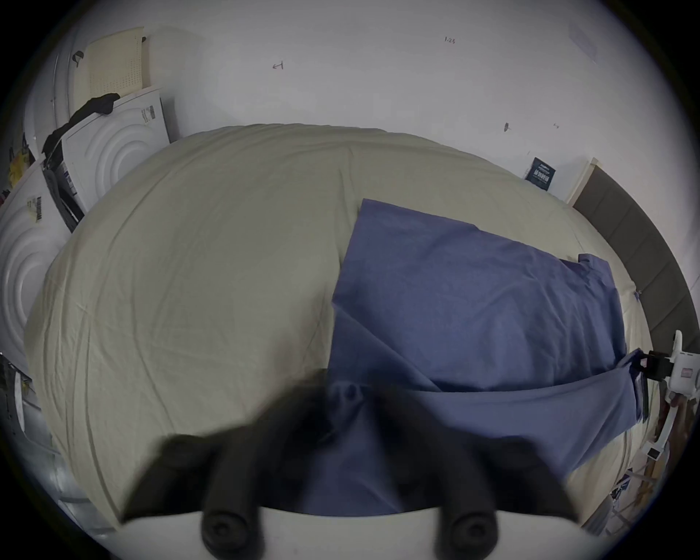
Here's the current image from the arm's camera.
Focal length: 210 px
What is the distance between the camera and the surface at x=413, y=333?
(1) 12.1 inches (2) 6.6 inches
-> 2
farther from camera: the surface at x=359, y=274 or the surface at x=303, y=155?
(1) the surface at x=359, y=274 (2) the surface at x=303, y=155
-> 2
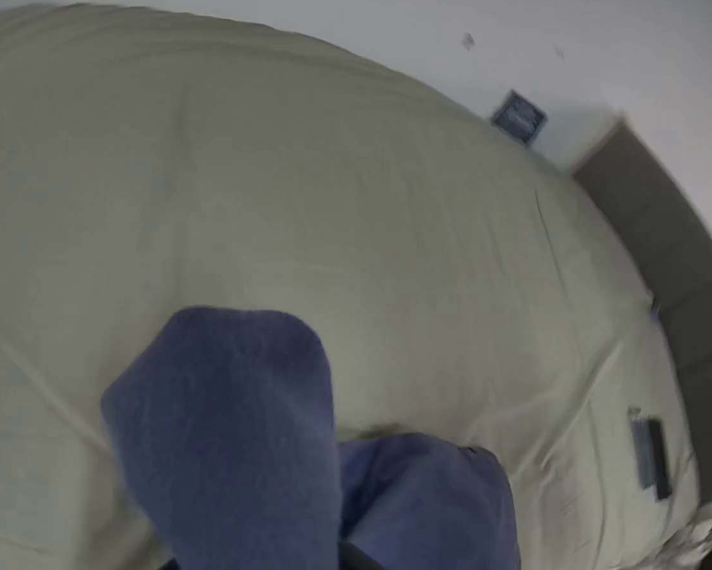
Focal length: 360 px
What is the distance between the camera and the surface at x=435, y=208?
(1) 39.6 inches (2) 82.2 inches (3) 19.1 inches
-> 3
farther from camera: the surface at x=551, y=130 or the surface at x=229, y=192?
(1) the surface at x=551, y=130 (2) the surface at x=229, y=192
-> 1
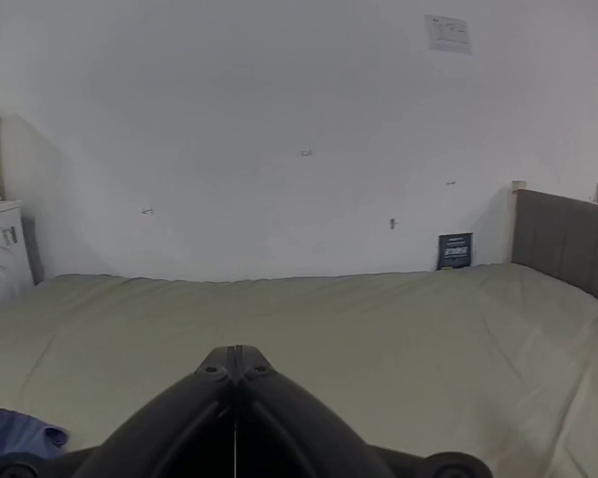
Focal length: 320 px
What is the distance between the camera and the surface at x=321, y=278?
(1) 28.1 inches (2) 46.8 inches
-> 2
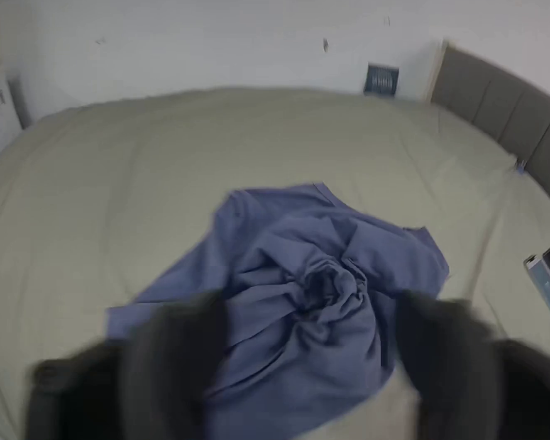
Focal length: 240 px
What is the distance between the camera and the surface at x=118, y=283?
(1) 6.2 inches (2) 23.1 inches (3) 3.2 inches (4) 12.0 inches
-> 4
